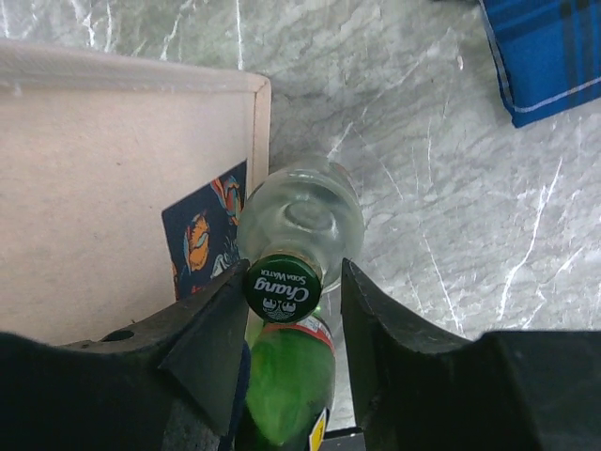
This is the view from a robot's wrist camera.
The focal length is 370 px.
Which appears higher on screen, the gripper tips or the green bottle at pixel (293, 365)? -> the gripper tips
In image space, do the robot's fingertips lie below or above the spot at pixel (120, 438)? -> above
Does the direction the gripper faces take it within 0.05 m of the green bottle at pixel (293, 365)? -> no
